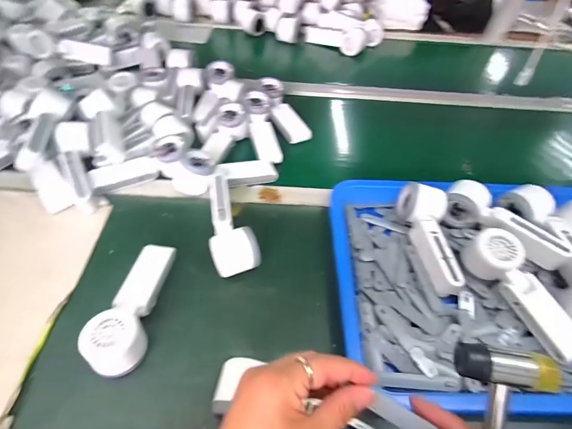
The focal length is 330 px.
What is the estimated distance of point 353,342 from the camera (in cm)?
38.3

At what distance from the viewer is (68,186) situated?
0.515m

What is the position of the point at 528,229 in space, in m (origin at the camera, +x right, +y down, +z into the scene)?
(0.331, 0.020, 0.461)

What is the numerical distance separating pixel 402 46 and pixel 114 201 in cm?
101.7

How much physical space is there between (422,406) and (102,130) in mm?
567

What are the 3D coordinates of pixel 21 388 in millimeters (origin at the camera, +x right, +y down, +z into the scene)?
(-293, 192, 358)

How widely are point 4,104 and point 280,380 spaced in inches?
27.93

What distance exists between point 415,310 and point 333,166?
77.04 inches

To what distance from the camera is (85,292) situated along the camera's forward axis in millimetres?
438

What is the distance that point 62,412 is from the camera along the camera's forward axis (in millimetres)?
353

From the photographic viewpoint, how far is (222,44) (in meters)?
1.103

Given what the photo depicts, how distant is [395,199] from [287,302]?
243 mm

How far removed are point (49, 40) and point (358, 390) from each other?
916 mm

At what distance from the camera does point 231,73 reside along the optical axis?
734 millimetres

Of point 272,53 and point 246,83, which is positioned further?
point 272,53

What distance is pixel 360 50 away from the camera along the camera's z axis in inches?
36.34

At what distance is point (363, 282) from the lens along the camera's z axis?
446 mm

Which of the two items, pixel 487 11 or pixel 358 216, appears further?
pixel 487 11

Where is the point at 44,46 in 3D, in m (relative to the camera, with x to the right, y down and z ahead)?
(-0.541, -0.376, 0.726)

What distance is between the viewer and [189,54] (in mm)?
757

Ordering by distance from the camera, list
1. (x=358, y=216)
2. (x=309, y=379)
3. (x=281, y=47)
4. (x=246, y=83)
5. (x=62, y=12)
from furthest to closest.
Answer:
1. (x=281, y=47)
2. (x=62, y=12)
3. (x=246, y=83)
4. (x=358, y=216)
5. (x=309, y=379)

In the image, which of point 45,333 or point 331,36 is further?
point 331,36

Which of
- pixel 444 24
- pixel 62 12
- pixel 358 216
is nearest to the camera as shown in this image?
pixel 358 216
